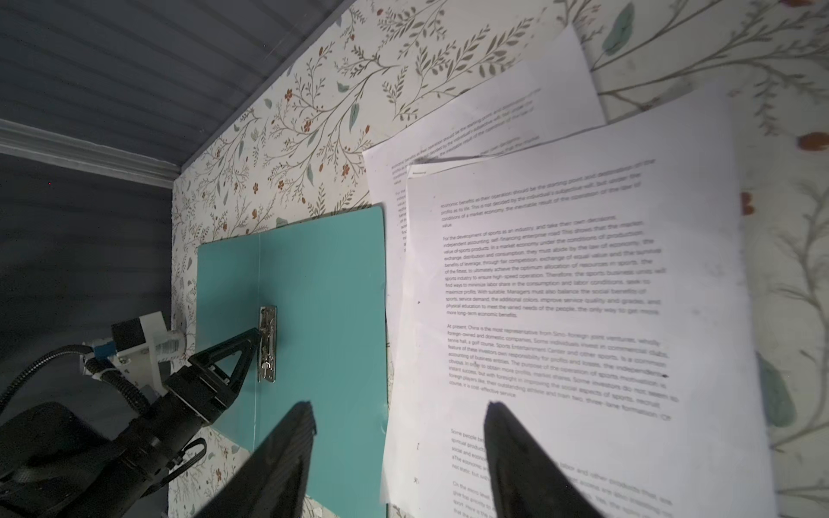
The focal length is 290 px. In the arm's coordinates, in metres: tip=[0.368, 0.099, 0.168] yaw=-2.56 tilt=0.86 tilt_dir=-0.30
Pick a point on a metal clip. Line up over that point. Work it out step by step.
Metal clip: at (266, 371)
Going straight down, the gripper lands at: (520, 350)
Offset right in the image ≈ -0.347 m
Offset up in the image ≈ -0.055 m
Image right, in the arm's axes = (cos(yaw), sin(yaw)) = (cos(-2.56), sin(-2.56)) = (-0.836, -0.549)
Image up, in the arm's axes = (-sin(yaw), cos(yaw)) = (0.549, -0.836)
Move = offset right * image right + offset up * image up = -0.347 * (-0.836, -0.549) + (-0.055) * (0.549, -0.836) = (0.260, 0.236) m
Goal = tip + move = (0.368, 0.099) + (0.260, 0.236) = (0.628, 0.335) m
Length of the move = sqrt(0.260^2 + 0.236^2) = 0.351 m
Lined up before the move (within 0.02 m)? 0.351 >= 0.02, so no
